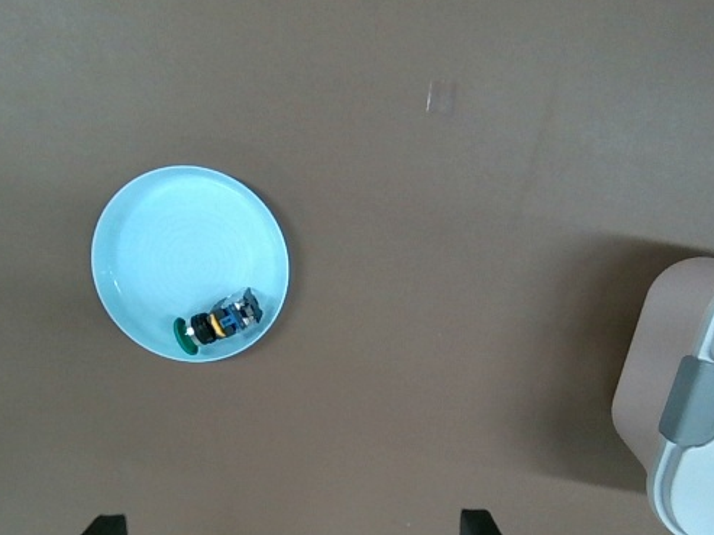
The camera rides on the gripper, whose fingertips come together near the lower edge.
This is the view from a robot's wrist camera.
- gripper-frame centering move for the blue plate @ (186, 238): Left: 12.9 cm / up: 9.8 cm
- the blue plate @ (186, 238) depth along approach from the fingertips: 37.5 cm
